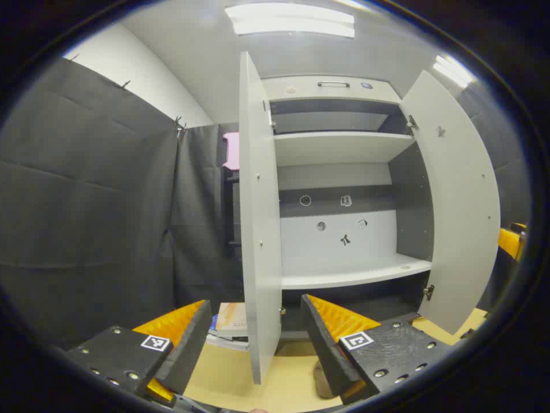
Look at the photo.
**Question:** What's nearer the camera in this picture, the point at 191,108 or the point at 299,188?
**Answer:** The point at 299,188

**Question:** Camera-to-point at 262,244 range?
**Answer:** 23.4 centimeters

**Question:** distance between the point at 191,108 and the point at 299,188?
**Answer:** 230.7 centimeters

